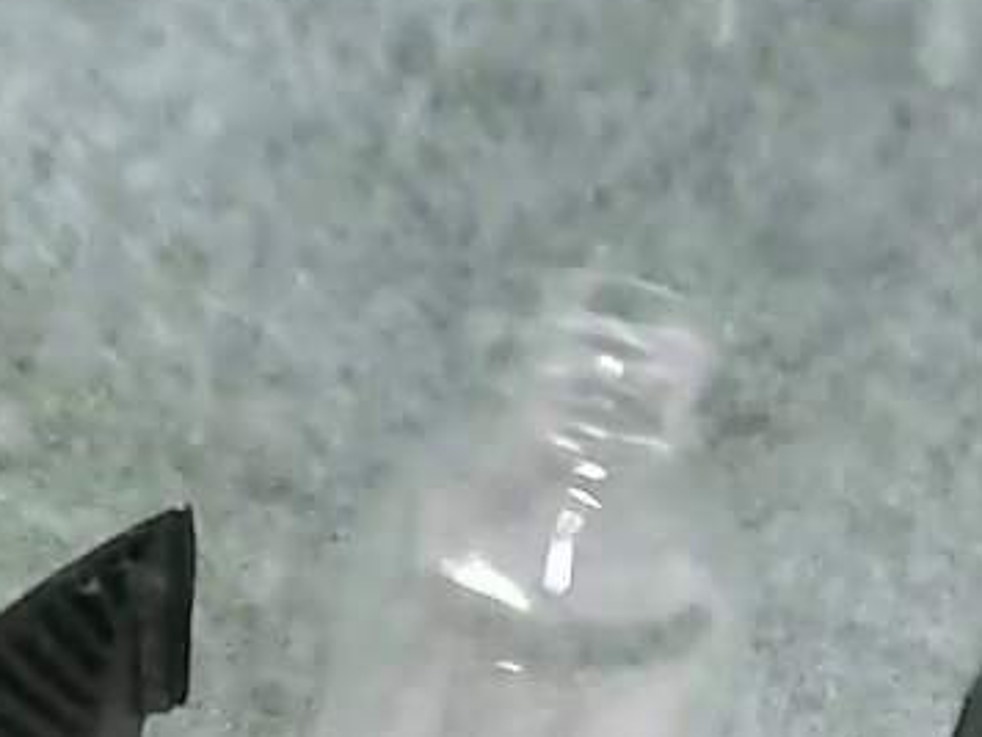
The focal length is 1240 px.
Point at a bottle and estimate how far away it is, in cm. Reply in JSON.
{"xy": [528, 661], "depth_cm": 15.4}
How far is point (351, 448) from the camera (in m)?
0.147
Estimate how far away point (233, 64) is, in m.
0.130
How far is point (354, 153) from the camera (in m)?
0.133
